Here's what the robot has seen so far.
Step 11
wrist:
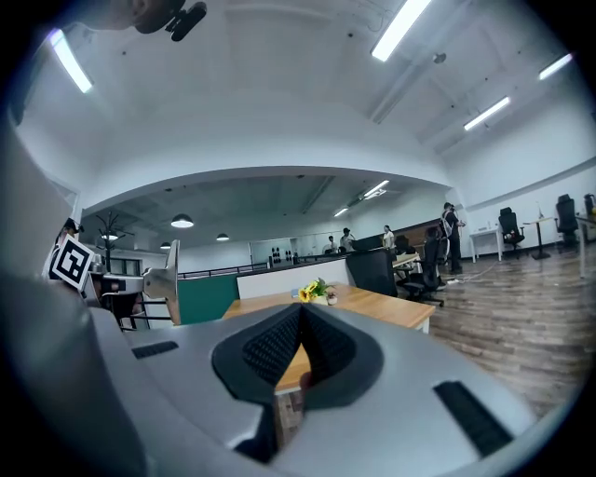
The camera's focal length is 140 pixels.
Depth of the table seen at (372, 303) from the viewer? Roughly 70 centimeters from the viewpoint.
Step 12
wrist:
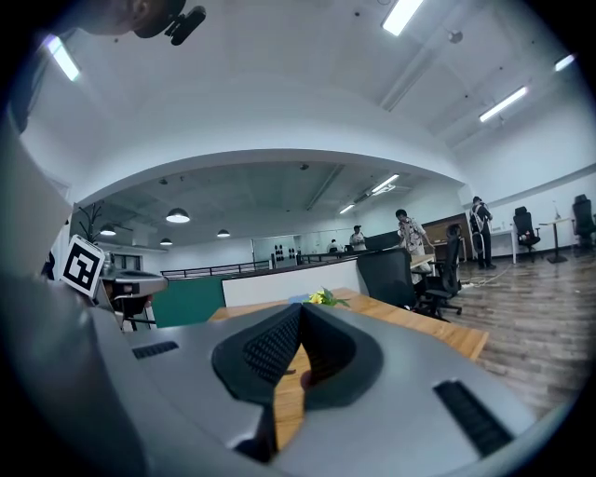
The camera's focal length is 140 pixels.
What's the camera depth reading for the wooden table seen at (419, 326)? It's 38 centimeters away.
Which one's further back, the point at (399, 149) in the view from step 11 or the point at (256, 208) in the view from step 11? My answer is the point at (256, 208) in the view from step 11.
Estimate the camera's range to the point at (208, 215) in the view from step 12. 562 centimeters, roughly.
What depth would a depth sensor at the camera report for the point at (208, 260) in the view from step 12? That's 539 centimeters.
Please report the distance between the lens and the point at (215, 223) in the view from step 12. Depth: 565 centimeters.
